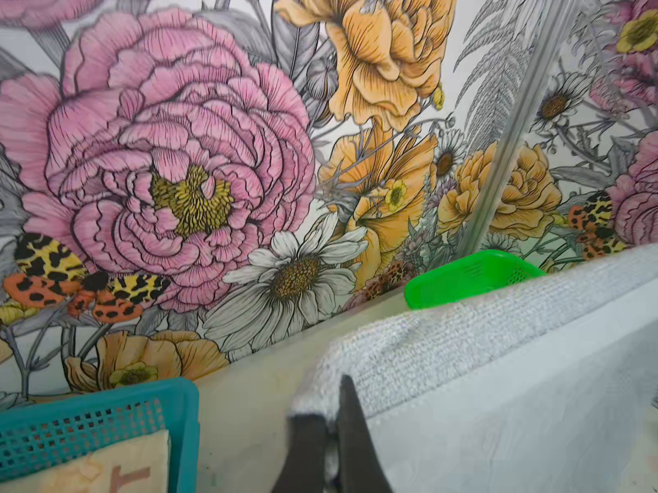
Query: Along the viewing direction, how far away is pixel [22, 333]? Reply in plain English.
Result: Pixel [22, 333] appears at a camera distance of 330 mm.
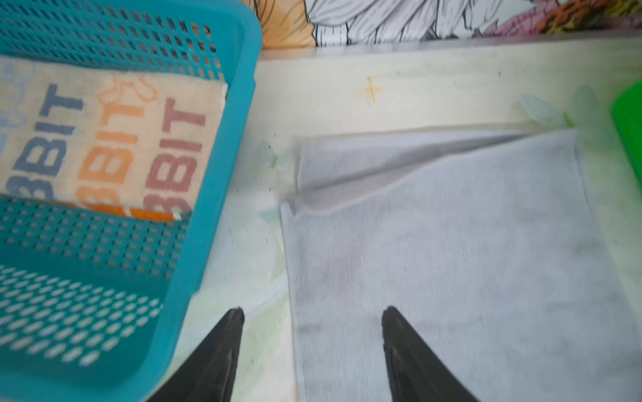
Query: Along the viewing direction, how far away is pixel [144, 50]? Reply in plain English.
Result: Pixel [144, 50] appears at a camera distance of 221 mm.
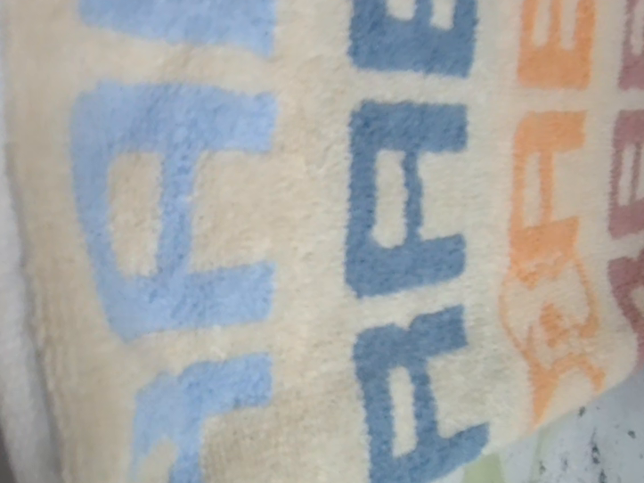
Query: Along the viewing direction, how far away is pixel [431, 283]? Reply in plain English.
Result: Pixel [431, 283] appears at a camera distance of 146 mm.
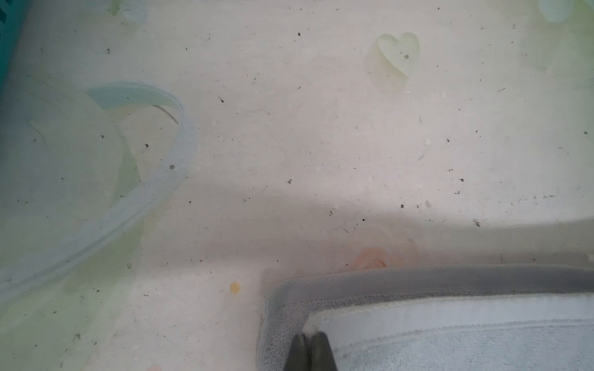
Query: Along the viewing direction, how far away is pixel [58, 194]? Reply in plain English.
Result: Pixel [58, 194] appears at a camera distance of 164 mm.
